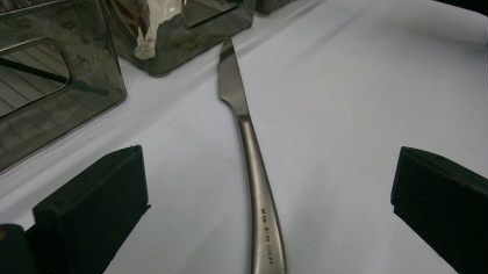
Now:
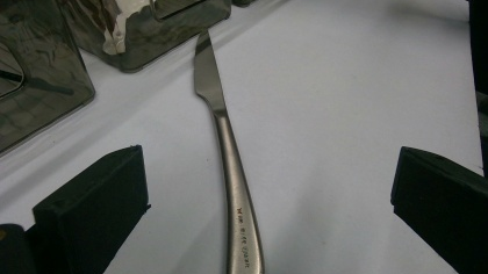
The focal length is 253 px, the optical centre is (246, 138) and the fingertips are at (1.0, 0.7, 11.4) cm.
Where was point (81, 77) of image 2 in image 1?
[116, 79]
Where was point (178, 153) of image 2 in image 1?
[203, 154]
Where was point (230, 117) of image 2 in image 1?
[253, 122]
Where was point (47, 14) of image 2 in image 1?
[94, 21]
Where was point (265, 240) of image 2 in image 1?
[286, 239]
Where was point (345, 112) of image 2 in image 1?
[363, 121]
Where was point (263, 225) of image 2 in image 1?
[283, 225]
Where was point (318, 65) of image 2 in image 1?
[338, 75]
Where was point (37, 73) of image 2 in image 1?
[80, 75]
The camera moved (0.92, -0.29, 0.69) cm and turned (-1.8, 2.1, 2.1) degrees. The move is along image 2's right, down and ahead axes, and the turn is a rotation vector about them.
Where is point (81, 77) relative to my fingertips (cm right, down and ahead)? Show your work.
In image 1: (116, 79)
Lens distortion: small
Without the rotation = (116, 79) rotated by (1.8, -2.1, -2.1) degrees = (101, 74)
Shift in x = 101 − 81 = 20 px
Pixels from centre = 101 − 246 = -145 px
Depth = (focal length × move right − pixels from centre × move ahead) ÷ shift = (253 × 0.92 − (-145) × 0.69) ÷ 20 = (232.76 − (-100.05)) ÷ 20 = 332.81 ÷ 20 = 16.6 cm
Right of the camera = (x − centre x) × depth ÷ focal length = (81 − 246) × 16.6 ÷ 253 = -10.8 cm
Down from the camera = (y − centre y) × depth ÷ focal length = (77 − 138) × 16.6 ÷ 253 = -4.0 cm
From the fingertips = (right, down, depth) − fingertips = (-10.8, -4.0, 16.6) − (1.0, 0.7, 11.4) = (-11.8, -4.7, 5.2) cm
Between the fingers? no
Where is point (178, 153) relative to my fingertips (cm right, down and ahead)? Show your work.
In image 1: (203, 154)
Lens distortion: small
Without the rotation = (203, 154) rotated by (1.8, -2.1, -2.1) degrees = (194, 148)
Shift in x = 194 − 178 = 16 px
Pixels from centre = 194 − 246 = -52 px
Depth = (focal length × move right − pixels from centre × move ahead) ÷ shift = (253 × 0.92 − (-52) × 0.69) ÷ 16 = (232.76 − (-35.88)) ÷ 16 = 268.64 ÷ 16 = 16.8 cm
Right of the camera = (x − centre x) × depth ÷ focal length = (178 − 246) × 16.8 ÷ 253 = -4.5 cm
Down from the camera = (y − centre y) × depth ÷ focal length = (153 − 138) × 16.8 ÷ 253 = 1.0 cm
From the fingertips = (right, down, depth) − fingertips = (-4.5, 1.0, 16.8) − (1.0, 0.7, 11.4) = (-5.5, 0.3, 5.4) cm
Between the fingers? no
